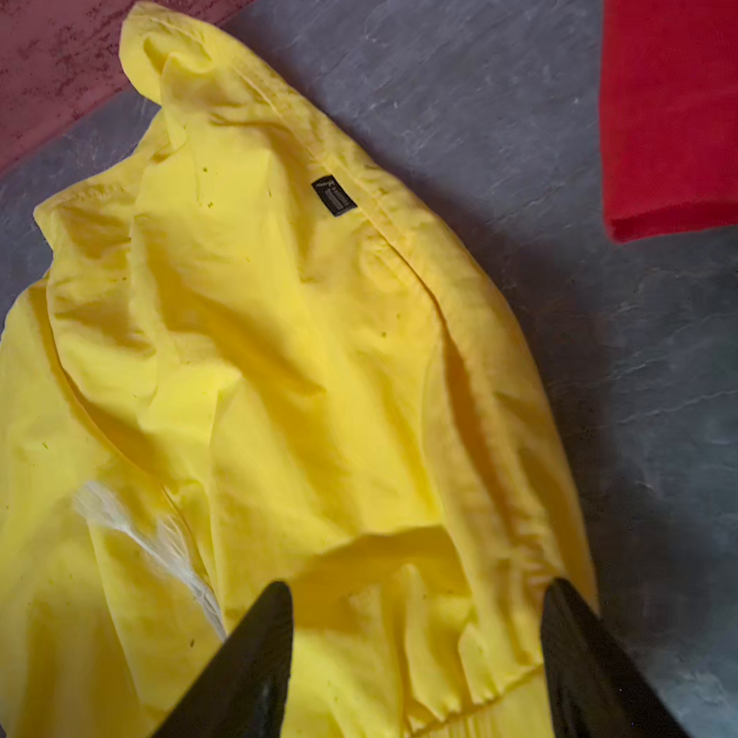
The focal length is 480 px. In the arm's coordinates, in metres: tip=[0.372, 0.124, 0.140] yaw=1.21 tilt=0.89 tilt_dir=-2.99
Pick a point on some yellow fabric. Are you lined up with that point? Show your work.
Yellow fabric: pixel (269, 363)
Spot straight below the gripper: (532, 554)
Offset right in the image ≈ -0.142 m
Offset up in the image ≈ 0.083 m
Image right, in the arm's axes = (cos(yaw), sin(yaw)) = (cos(1.21), sin(1.21)) = (0.353, 0.936)
Image up, in the arm's axes = (-sin(yaw), cos(yaw)) = (-0.936, 0.353)
Move = offset right × image right + offset up × image up = -0.142 × (0.353, 0.936) + 0.083 × (-0.936, 0.353) = (-0.128, -0.104) m
New position = tip + move = (0.372, 0.124) + (-0.128, -0.104) = (0.244, 0.020) m
Distance to move = √((-0.128)² + (-0.104)²) = 0.165 m
Lined up (within 0.02 m)? 0.165 ≥ 0.02, so no
